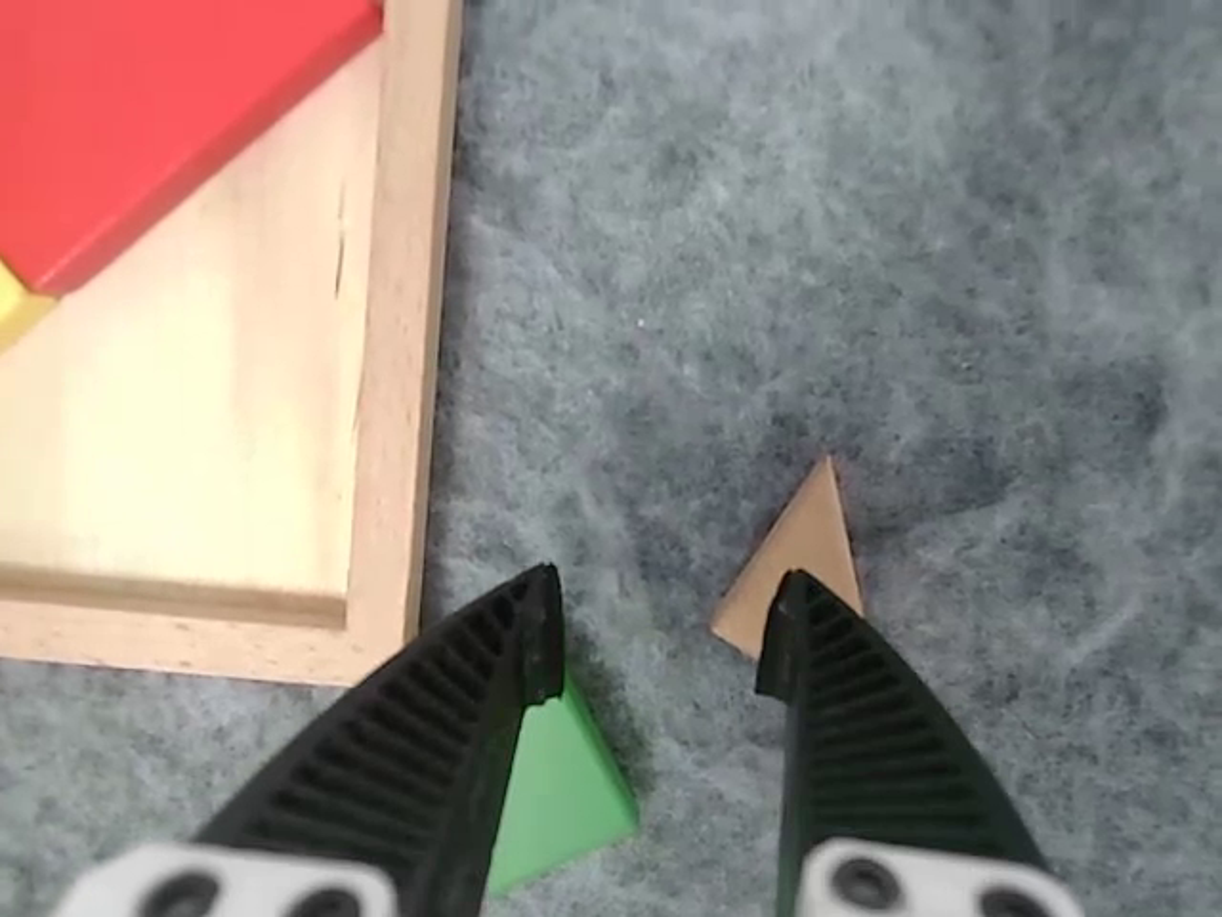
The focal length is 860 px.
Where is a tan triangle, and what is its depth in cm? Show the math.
Location: (808, 539)
Opposite edges: (765, 540), (860, 606)
Span in pixels = sqrt((860 - 765)^2 + (606 - 540)^2) = 116 px
Actual span: about 1.9 cm
Depth = focal length * actual span / span in pixels = 860 * 1.9 / 116 = 14.1 cm
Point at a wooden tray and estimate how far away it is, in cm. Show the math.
Location: (197, 405)
Opposite edges: (47, 317), (436, 345)
Span in pixels = sqrt((436 - 47)^2 + (345 - 317)^2) = 390 px
Actual span: about 6.4 cm
Depth = focal length * actual span / span in pixels = 860 * 6.4 / 390 = 14.1 cm
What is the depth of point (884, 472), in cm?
14.6
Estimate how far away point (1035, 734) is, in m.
0.152
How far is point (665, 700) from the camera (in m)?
0.151
